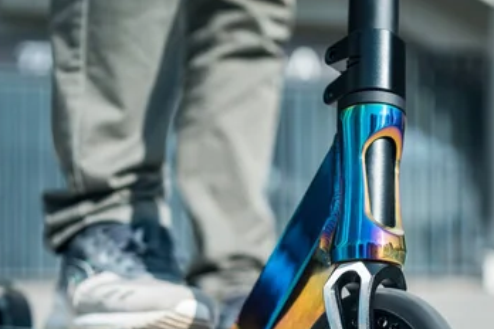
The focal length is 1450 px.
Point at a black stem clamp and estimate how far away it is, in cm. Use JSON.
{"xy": [368, 68], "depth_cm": 89.3}
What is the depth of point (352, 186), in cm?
88.7
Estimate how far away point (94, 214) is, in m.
1.10
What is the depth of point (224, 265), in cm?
117.1
